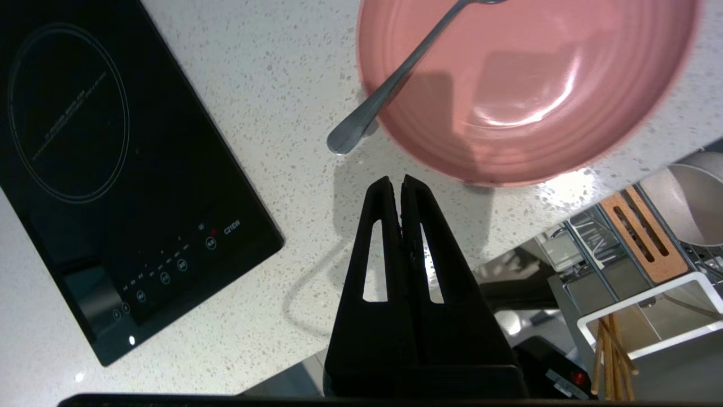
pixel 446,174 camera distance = 0.25 meters.
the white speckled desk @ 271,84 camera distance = 0.33 meters.
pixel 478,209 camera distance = 0.28 meters.
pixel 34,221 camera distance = 0.47 meters.
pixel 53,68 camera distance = 0.42 meters.
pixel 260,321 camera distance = 0.37 meters.
